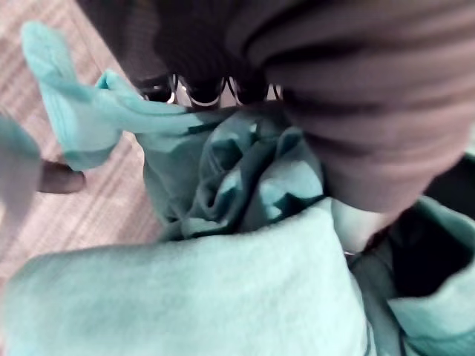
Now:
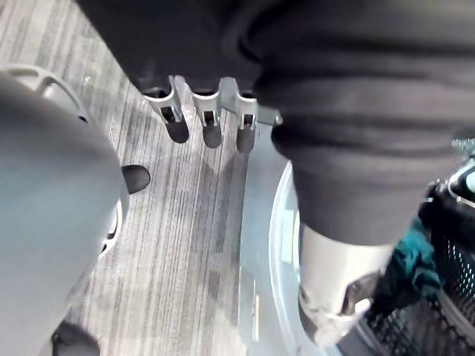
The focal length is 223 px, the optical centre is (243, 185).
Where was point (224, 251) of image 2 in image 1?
hidden
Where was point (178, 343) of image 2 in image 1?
out of view
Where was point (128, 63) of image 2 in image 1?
on the gripper
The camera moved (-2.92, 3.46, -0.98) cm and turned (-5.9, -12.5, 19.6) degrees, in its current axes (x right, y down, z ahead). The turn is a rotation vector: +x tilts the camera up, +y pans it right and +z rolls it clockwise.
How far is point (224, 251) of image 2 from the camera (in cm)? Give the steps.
Match in image 1: hidden, so can't triangulate
Depth ≈ 62.9 cm
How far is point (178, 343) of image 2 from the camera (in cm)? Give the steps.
Match in image 1: out of view, so can't triangulate
Depth ≈ 58.7 cm
